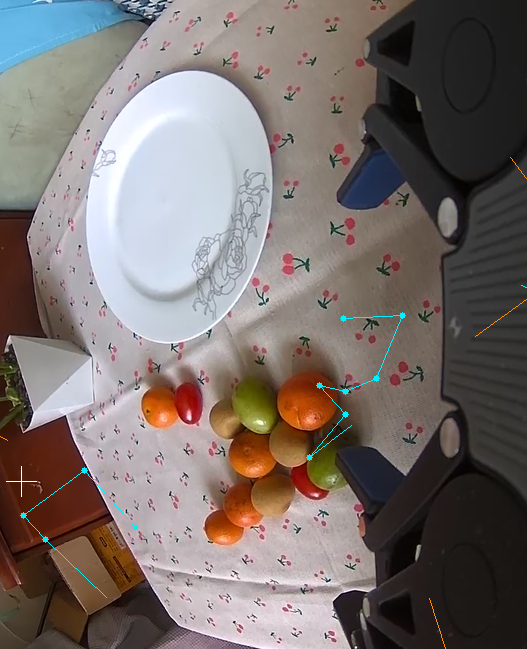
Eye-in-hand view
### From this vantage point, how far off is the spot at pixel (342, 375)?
20.4 centimeters

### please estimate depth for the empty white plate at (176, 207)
25.9 centimeters

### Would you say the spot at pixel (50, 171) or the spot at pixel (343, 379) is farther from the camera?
The spot at pixel (50, 171)

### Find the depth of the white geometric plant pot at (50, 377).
32.6 centimeters

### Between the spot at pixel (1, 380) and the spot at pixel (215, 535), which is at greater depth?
The spot at pixel (1, 380)

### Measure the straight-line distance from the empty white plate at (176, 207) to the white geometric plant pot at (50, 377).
21.3 centimeters

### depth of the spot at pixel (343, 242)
19.5 centimeters

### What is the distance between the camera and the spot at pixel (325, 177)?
19.7 centimeters

